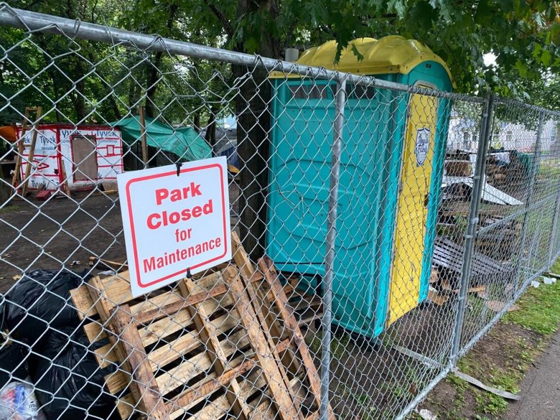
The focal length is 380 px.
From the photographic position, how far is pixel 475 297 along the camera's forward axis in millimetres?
4852

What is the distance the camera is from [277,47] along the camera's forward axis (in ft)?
12.6

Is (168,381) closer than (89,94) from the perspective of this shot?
Yes

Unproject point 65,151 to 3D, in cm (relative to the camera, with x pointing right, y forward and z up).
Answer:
(-603, 1080, 163)

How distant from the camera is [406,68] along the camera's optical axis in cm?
293

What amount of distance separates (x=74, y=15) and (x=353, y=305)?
13.1 meters

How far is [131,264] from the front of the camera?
1276mm

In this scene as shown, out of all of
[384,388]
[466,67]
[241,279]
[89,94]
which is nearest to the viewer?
[241,279]

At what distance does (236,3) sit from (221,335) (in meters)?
3.48

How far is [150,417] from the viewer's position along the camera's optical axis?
1808 millimetres

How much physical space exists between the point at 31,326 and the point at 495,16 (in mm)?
4056

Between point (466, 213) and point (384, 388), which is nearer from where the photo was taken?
point (384, 388)

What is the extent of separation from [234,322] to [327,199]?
148 centimetres

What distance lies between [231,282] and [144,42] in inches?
56.6

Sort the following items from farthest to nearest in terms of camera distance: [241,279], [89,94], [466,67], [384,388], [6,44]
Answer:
[89,94], [6,44], [466,67], [384,388], [241,279]

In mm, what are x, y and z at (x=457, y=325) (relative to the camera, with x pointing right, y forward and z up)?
(1494, 3242, -972)

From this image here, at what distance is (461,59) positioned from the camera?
3.94 meters

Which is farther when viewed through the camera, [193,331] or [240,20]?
[240,20]

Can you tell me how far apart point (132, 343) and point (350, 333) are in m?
2.18

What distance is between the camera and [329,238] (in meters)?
1.91

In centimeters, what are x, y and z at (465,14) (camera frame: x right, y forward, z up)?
(135, 278, 142)

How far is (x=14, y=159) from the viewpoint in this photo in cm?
1230

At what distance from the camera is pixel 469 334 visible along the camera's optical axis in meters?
3.76
